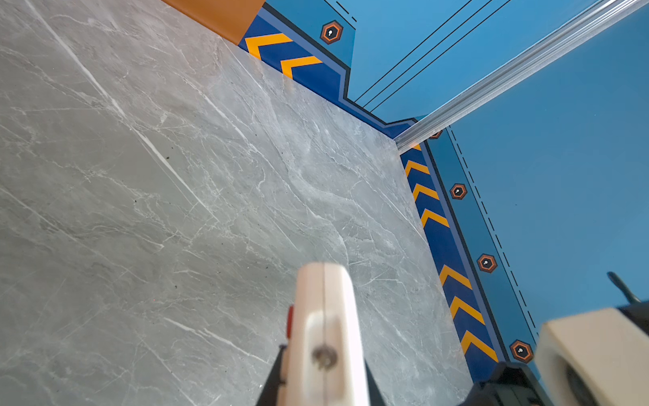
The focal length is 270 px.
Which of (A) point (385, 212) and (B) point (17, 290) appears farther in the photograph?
(A) point (385, 212)

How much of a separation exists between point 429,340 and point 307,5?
657 mm

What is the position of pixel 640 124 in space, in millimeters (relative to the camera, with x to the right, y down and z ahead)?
(639, -148, 560)

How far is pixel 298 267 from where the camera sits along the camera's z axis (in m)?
0.40

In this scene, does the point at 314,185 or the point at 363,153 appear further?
the point at 363,153

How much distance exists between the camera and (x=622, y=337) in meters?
0.07

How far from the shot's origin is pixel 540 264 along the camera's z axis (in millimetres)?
639

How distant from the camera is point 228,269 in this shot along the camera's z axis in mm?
318

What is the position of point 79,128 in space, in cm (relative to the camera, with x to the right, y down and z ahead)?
(-24.3, -6.9, 26.4)

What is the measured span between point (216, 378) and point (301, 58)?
1.803 ft

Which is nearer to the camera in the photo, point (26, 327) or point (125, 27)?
point (26, 327)

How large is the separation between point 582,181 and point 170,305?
2.665ft

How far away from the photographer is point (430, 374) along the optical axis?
530 millimetres

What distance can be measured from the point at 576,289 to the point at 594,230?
123 millimetres

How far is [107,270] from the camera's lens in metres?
0.24

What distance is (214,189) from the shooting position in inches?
13.58

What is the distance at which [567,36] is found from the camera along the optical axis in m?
0.64

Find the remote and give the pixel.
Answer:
(326, 303)
